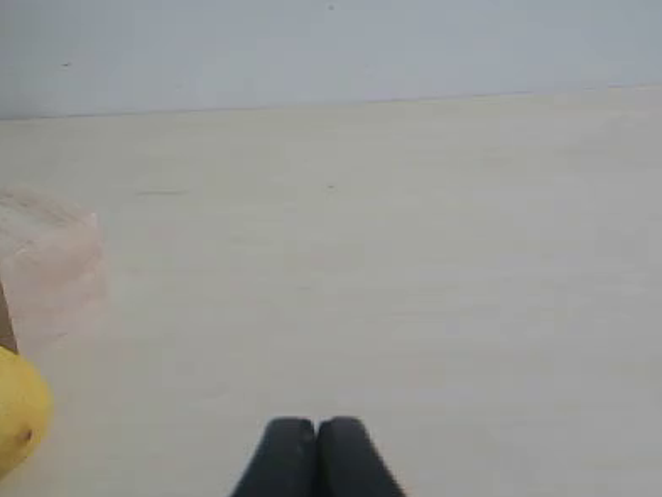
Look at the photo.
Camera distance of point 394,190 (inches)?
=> 21.6 inches
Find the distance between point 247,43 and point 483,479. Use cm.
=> 40.8 centimeters
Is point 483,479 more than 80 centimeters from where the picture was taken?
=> no
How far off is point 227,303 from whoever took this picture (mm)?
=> 444 millimeters
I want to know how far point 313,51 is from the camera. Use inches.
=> 25.4 inches
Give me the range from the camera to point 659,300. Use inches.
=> 17.5 inches
